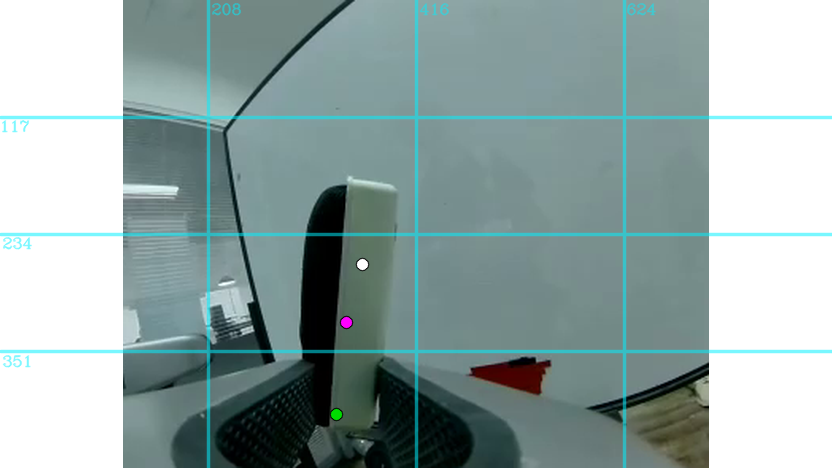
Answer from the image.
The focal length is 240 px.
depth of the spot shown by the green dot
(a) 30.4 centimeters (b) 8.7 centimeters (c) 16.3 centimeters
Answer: b
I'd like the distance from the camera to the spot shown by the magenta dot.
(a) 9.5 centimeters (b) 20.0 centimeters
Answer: a
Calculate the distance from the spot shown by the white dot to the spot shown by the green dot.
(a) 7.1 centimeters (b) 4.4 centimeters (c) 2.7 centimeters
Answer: a
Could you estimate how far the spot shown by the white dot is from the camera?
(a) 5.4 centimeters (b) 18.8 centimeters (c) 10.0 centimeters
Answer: c
